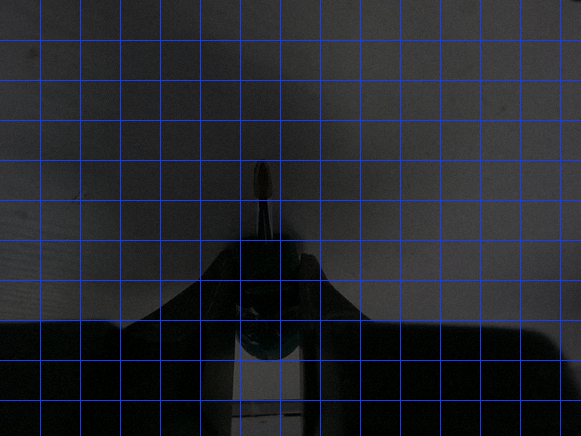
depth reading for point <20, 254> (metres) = 0.12
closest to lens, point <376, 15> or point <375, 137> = point <376, 15>
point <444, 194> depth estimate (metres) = 0.14
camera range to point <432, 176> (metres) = 0.13
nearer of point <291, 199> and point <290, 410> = point <291, 199>
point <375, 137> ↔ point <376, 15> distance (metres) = 0.04
